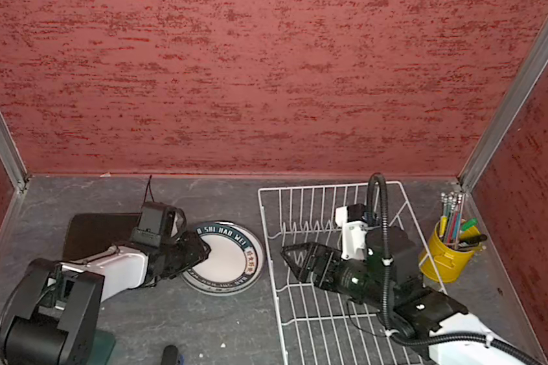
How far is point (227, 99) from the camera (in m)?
1.091
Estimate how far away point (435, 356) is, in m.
0.589
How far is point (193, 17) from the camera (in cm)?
93.9
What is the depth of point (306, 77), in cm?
104.5
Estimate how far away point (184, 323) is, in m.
0.974
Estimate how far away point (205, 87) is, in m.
1.064
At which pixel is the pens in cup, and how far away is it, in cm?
(455, 232), 99.3 cm
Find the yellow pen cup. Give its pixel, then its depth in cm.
(446, 264), 98.7 cm
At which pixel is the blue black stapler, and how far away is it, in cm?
(172, 361), 87.2 cm
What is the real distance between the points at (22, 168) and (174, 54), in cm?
55.3
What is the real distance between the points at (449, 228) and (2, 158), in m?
1.081
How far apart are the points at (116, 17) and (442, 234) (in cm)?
81.4
